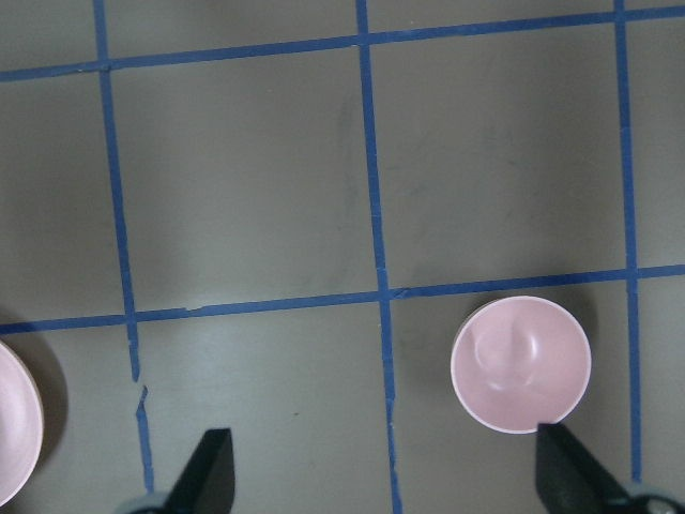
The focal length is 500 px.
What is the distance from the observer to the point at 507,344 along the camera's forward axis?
47.6cm

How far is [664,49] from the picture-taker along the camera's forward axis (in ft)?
1.487

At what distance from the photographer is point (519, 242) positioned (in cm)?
47.0

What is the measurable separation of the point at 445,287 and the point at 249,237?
19.2 centimetres

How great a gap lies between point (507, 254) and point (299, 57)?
267 millimetres

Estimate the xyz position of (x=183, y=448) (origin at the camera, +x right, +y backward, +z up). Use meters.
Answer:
(-0.157, -0.485, -0.185)

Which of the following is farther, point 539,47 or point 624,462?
point 624,462

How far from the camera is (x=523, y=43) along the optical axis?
17.87 inches

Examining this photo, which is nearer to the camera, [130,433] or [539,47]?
[539,47]

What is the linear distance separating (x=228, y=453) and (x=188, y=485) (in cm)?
2.8

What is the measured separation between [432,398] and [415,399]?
17 millimetres

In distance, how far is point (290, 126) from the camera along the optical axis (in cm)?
46.1

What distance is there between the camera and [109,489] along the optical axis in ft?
1.603

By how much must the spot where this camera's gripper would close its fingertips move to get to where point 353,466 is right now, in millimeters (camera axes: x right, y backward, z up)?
(-3, -326, -146)

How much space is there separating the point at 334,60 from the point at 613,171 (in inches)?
11.01

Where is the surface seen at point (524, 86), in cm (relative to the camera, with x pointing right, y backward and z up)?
(16.7, -45.7, 15.9)

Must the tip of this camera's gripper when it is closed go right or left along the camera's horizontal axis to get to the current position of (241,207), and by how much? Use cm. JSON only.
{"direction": "left", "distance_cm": 10.9}

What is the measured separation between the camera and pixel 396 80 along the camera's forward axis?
0.458 m

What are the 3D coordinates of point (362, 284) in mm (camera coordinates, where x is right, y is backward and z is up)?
(17, -473, -24)

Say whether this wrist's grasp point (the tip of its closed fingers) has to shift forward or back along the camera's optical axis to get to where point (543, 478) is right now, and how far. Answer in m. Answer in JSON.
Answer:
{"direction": "back", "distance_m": 0.019}

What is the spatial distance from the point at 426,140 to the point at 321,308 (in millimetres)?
186

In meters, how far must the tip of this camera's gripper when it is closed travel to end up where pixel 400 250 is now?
0.320

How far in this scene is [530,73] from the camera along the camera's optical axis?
45.6 centimetres

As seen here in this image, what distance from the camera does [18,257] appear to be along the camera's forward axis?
1.548ft
